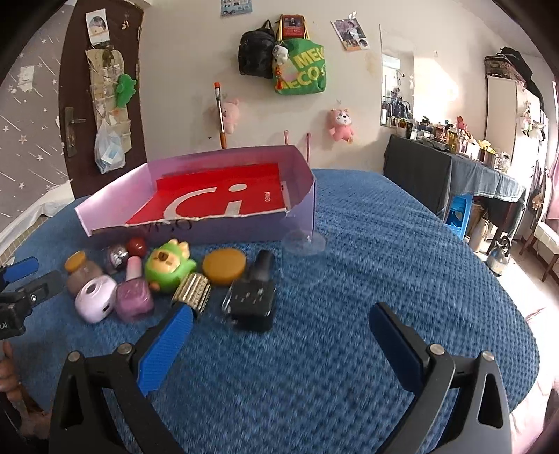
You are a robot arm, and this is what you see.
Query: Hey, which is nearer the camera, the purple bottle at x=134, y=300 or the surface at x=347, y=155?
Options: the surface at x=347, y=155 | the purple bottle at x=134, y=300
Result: the purple bottle at x=134, y=300
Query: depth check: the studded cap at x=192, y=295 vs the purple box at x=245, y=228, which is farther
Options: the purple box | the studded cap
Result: the purple box
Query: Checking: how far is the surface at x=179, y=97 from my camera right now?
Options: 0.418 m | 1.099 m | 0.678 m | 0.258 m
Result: 1.099 m
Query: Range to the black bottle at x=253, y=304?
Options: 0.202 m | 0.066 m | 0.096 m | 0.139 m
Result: 0.139 m
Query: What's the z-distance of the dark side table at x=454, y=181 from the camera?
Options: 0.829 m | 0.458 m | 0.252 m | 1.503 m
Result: 0.829 m
